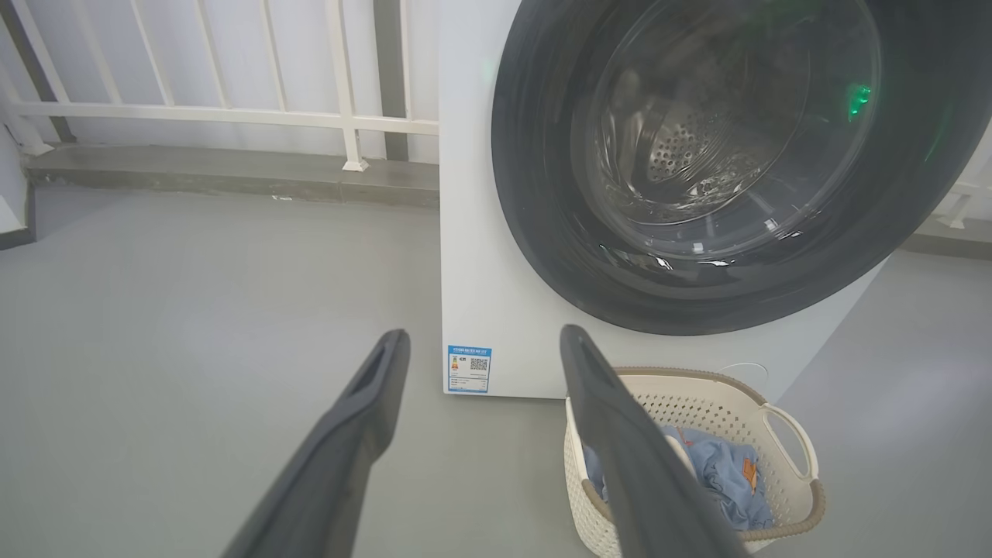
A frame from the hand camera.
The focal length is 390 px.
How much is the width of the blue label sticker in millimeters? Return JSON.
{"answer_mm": 65}
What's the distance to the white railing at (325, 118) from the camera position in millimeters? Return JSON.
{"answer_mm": 1153}
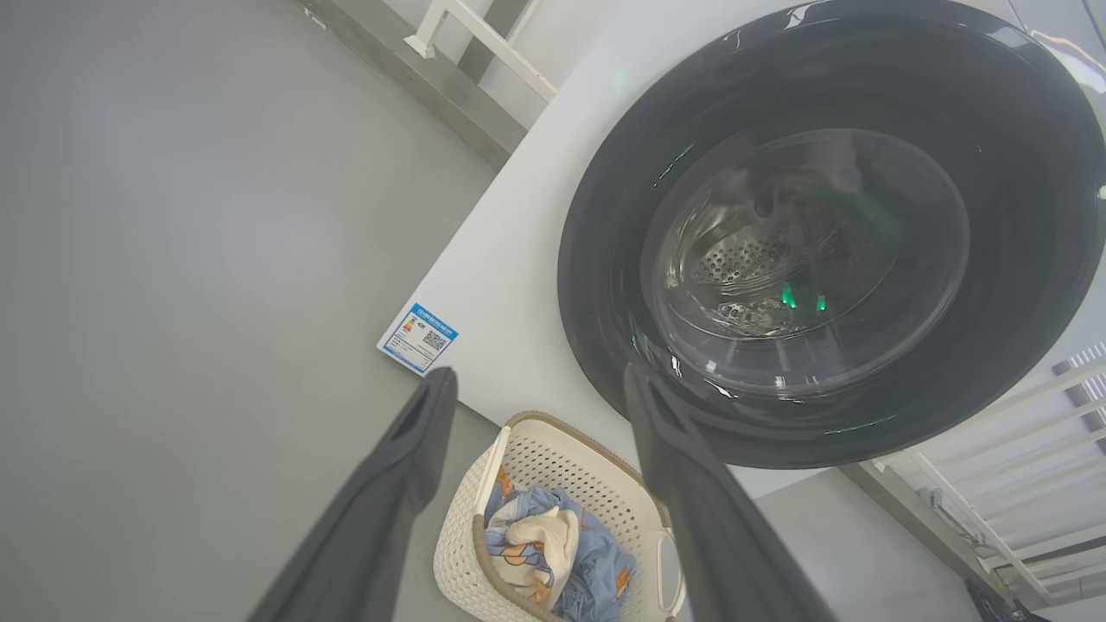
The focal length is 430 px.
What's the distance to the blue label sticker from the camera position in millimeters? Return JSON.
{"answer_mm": 560}
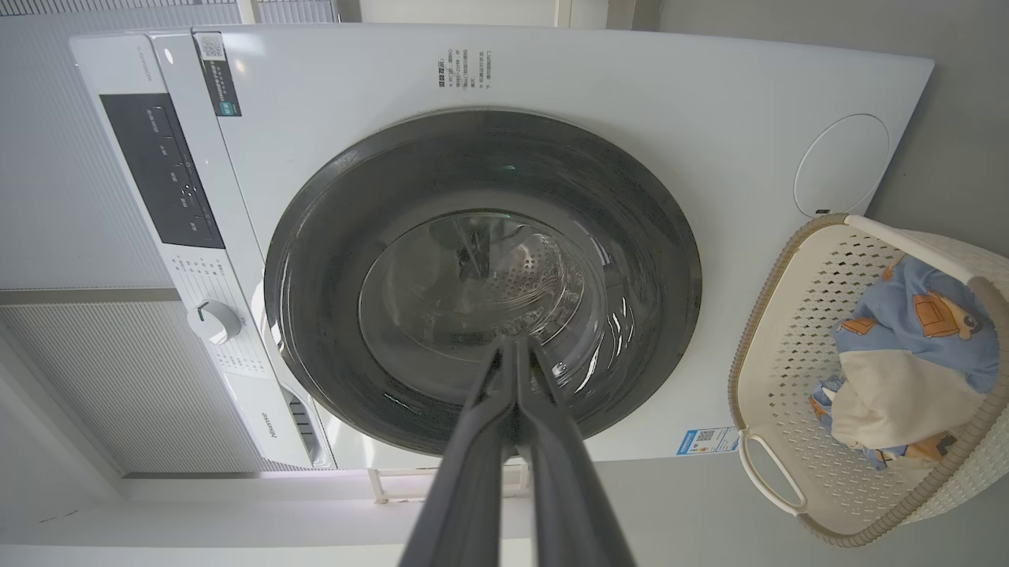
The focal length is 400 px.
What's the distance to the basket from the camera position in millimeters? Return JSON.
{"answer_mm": 376}
